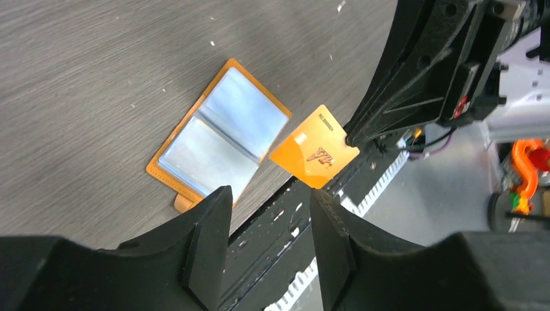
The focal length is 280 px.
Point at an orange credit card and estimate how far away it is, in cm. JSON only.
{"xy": [314, 155], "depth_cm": 22.3}
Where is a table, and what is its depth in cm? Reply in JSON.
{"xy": [96, 65], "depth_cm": 25.9}
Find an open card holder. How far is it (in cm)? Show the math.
Position in the image: (221, 136)
Edges: (183, 117), (254, 173)
Size in the image = √((254 - 183)² + (173 - 117)²) = 90 px
Actual size ≈ 10.1 cm
Distance = focal length × actual size / size in the image = 280 × 10.1 / 90 = 31.4 cm
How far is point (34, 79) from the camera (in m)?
0.235
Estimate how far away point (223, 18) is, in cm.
32.9
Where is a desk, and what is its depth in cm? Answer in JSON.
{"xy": [96, 83], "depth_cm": 25.9}
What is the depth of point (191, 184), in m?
0.295
